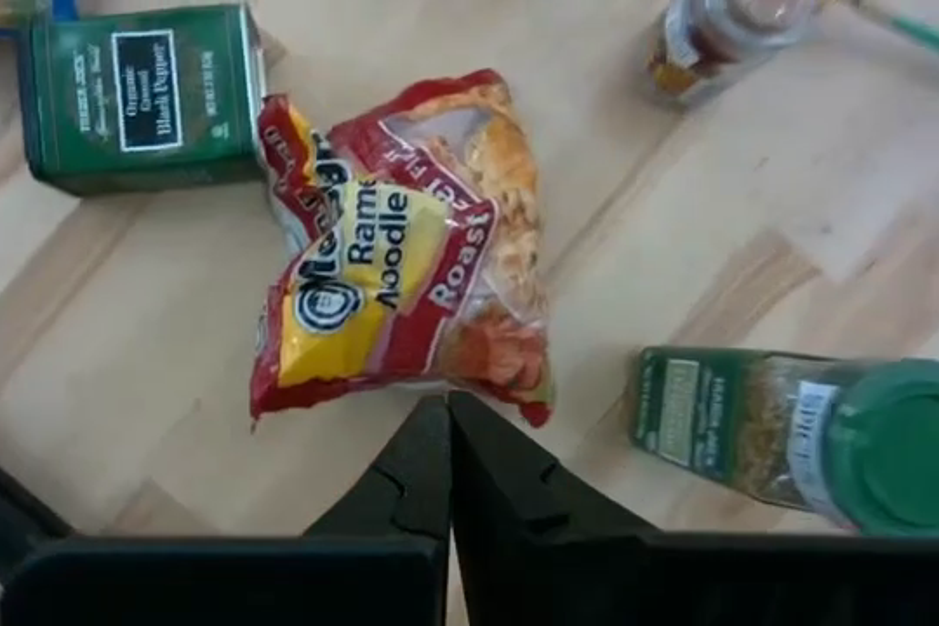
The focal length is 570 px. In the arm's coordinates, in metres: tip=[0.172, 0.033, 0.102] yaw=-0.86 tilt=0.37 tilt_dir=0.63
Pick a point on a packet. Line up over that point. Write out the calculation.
Packet: at (407, 303)
Spot straight below the gripper: (415, 379)
Gap right in the image: about -0.003 m
Gap up in the image: about 0.025 m
Image right, in the arm's axes = (cos(yaw), sin(yaw)) = (cos(-0.86), sin(-0.86)) = (0.652, -0.758)
Image up, in the arm's axes = (-sin(yaw), cos(yaw)) = (0.758, 0.652)
Move = gap right * image right + gap up * image up = -0.003 * (0.652, -0.758) + 0.025 * (0.758, 0.652) = (0.017, 0.019) m
New position = tip + move = (0.172, 0.033) + (0.017, 0.019) = (0.189, 0.052) m
Length of the move = sqrt(0.017^2 + 0.019^2) = 0.025 m
Lined up before the move (within 0.02 m)? 0.025 >= 0.02, so no
